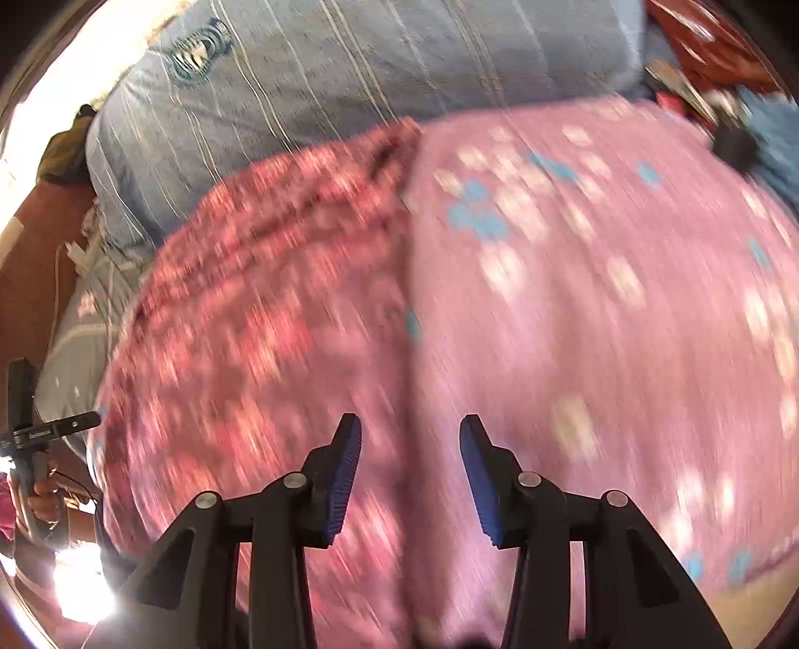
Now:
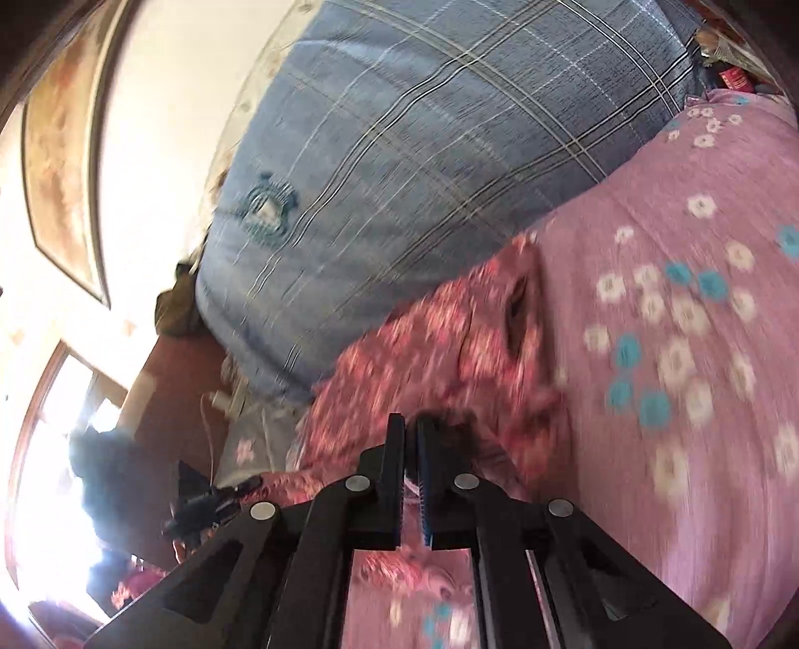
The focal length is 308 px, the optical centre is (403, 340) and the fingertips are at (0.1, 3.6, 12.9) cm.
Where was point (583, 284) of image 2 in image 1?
[449, 152]
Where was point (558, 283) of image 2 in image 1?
[429, 151]
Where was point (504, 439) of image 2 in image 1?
[346, 234]
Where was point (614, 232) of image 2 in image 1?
[491, 130]
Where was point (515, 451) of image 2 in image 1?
[354, 243]
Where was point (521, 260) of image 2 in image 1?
[403, 134]
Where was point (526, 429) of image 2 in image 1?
[368, 229]
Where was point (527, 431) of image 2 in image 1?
[369, 230]
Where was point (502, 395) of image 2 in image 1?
[353, 207]
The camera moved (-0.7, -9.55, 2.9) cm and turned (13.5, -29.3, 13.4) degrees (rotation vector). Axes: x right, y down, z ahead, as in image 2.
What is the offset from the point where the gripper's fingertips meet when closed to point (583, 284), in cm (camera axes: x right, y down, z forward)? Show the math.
Match in image 1: (449, 152)
Lens distortion: too large to triangulate
Depth ≈ 21.1 cm
Right of the camera ≈ 14.2 cm
Down from the camera ≈ -4.5 cm
Offset = (right, down, depth) - fingertips = (14.2, -4.5, 21.1) - (0.1, 3.6, 12.9) = (14.1, -8.1, 8.2) cm
Between the fingers? no
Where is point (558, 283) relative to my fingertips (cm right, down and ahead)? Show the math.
Match in image 1: (429, 151)
Lens distortion: too large to triangulate
Depth ≈ 23.4 cm
Right of the camera ≈ 13.1 cm
Down from the camera ≈ -4.8 cm
Offset = (right, down, depth) - fingertips = (13.1, -4.8, 23.4) - (0.1, 3.6, 12.9) = (13.0, -8.4, 10.5) cm
Between the fingers? no
